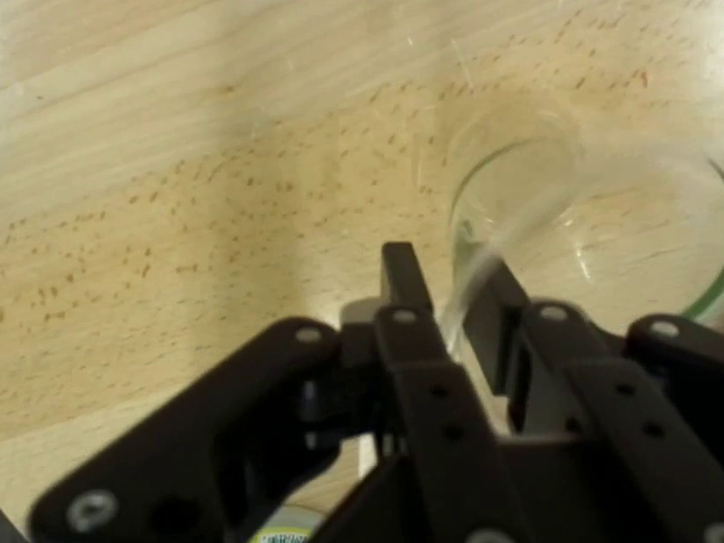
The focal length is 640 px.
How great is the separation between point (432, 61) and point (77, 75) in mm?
120

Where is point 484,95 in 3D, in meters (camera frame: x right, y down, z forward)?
(0.041, -0.059, 0.216)

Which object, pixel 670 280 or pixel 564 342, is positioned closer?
pixel 564 342

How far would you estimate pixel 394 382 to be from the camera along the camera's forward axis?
98 millimetres

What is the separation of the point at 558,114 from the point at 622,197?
37 millimetres

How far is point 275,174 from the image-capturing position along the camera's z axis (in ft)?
0.75

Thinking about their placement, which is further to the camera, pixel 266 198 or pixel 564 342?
pixel 266 198

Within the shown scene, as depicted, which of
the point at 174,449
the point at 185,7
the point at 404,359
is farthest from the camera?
the point at 185,7

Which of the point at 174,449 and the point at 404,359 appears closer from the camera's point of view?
the point at 174,449

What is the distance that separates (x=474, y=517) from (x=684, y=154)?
18.5 centimetres

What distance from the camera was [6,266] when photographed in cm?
24.5

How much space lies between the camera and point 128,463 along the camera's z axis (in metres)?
0.09

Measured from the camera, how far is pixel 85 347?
25.9 cm

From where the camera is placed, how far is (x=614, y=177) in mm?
222

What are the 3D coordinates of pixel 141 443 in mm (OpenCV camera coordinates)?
(-31, 24, 89)

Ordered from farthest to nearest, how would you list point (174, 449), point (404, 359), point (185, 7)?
point (185, 7) > point (404, 359) > point (174, 449)

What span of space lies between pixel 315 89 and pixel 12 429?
0.20 meters

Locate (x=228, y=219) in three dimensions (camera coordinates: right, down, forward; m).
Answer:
(-0.050, -0.019, 0.235)

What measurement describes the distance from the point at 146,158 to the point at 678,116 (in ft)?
0.59

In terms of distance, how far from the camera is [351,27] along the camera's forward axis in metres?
0.21

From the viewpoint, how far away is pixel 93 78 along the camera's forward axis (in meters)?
0.22

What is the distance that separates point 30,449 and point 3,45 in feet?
0.56

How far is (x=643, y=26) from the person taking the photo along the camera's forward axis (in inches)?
7.89
